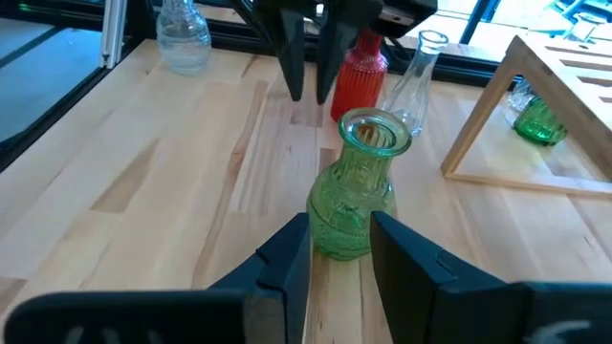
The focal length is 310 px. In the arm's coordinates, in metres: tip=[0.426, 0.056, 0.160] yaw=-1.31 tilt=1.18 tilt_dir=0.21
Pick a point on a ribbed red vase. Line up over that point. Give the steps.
Ribbed red vase: pixel (361, 72)
Spot straight below the gripper: below the picture
Offset right in the picture: about 0.058 m
Offset up in the picture: about 0.290 m
Picture right, in the arm's axes = (cos(yaw), sin(yaw)) = (cos(-1.31), sin(-1.31)) = (0.258, -0.966)
Picture up, in the arm's axes = (-sin(yaw), cos(yaw)) = (0.966, 0.258)
Move = offset right * picture right + offset up * picture up = 0.058 * (0.258, -0.966) + 0.290 * (0.966, 0.258) = (0.295, 0.019) m
New position = tip + move = (0.426, 0.056) + (0.295, 0.019) = (0.721, 0.075) m
Distance to move = sqrt(0.295^2 + 0.019^2) = 0.296 m
Lined up already (within 0.02 m)? 0.296 >= 0.02, so no
